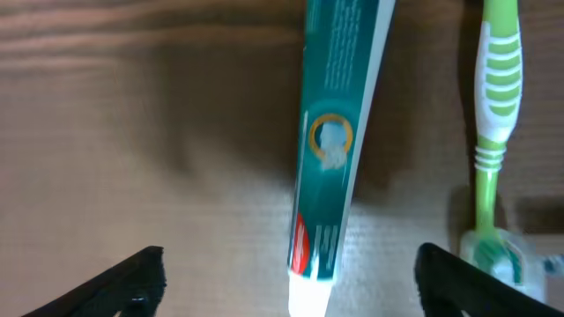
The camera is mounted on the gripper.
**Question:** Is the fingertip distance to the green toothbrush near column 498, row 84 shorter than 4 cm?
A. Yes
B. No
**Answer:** B. No

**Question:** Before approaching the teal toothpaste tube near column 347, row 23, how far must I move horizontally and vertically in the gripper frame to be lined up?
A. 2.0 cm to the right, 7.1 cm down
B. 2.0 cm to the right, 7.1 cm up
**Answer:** B. 2.0 cm to the right, 7.1 cm up

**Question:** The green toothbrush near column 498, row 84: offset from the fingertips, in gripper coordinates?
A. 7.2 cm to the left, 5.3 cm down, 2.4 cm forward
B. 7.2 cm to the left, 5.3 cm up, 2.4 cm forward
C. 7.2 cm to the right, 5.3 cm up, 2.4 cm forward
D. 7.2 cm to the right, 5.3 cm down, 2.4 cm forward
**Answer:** C. 7.2 cm to the right, 5.3 cm up, 2.4 cm forward

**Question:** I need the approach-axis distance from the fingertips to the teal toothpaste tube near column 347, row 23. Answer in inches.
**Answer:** 0.9 in

